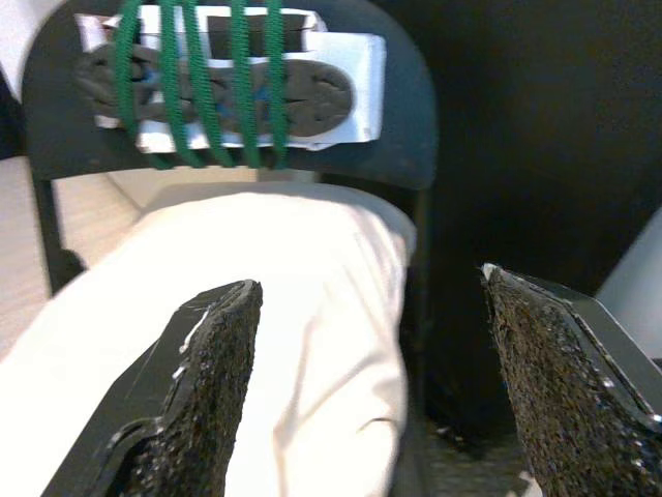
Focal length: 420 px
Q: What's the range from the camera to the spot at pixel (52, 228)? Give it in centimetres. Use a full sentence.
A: Seen from the camera, the spot at pixel (52, 228) lies at a depth of 43.8 centimeters.
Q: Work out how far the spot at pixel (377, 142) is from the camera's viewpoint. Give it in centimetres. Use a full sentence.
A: Seen from the camera, the spot at pixel (377, 142) lies at a depth of 42.9 centimeters.
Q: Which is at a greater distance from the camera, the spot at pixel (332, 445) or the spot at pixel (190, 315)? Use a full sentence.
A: From the camera's viewpoint, the farther of the spot at pixel (332, 445) and the spot at pixel (190, 315) is the spot at pixel (332, 445).
